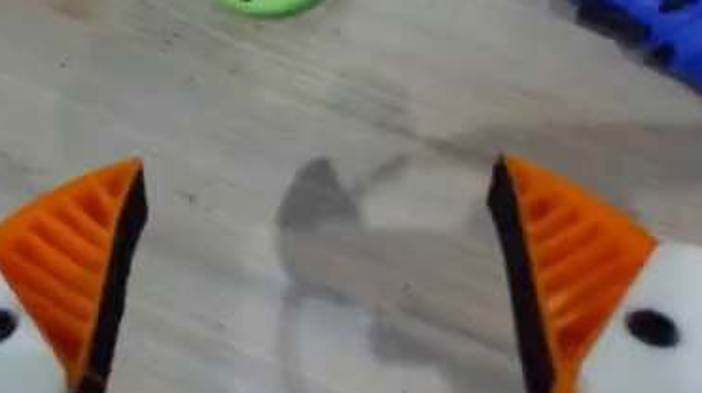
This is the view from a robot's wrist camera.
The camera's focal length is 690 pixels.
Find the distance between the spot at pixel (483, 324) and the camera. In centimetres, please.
38.3 centimetres
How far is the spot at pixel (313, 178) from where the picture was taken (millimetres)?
387 millimetres
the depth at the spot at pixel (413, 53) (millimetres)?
377 millimetres
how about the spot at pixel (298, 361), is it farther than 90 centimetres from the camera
nope
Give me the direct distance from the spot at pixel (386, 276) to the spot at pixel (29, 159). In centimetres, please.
22.4 centimetres
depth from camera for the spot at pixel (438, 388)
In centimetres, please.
38.8 centimetres
